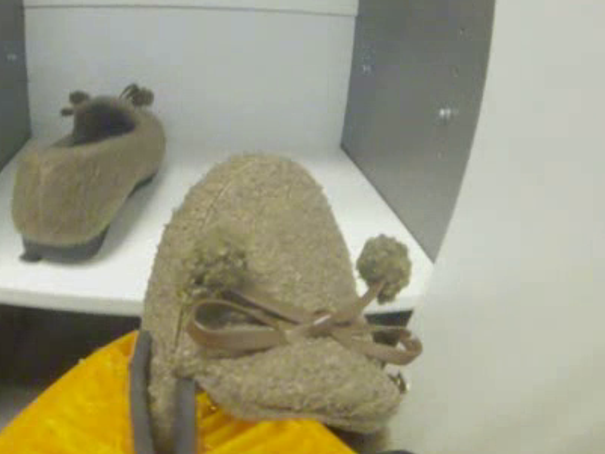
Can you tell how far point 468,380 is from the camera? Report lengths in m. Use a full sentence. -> From where the picture was taken, point 468,380 is about 0.267 meters away.
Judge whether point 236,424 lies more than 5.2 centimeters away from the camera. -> yes
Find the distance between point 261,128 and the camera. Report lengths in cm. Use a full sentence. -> The distance between the lens and point 261,128 is 51.8 centimeters.
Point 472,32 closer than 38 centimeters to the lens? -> yes
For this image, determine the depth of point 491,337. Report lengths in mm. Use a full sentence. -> From the lens, point 491,337 is about 252 millimeters away.
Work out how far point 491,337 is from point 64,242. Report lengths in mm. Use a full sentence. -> The vector from point 491,337 to point 64,242 has a length of 247 millimeters.
